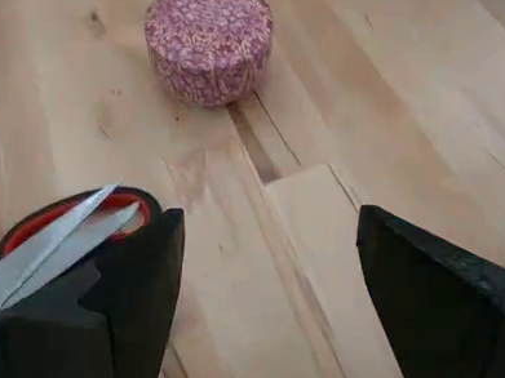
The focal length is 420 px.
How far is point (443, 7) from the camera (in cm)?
25.7
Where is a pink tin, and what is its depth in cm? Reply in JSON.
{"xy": [207, 39], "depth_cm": 19.1}
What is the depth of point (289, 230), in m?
0.188
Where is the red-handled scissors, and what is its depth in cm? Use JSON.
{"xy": [61, 232], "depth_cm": 17.2}
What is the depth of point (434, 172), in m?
0.202
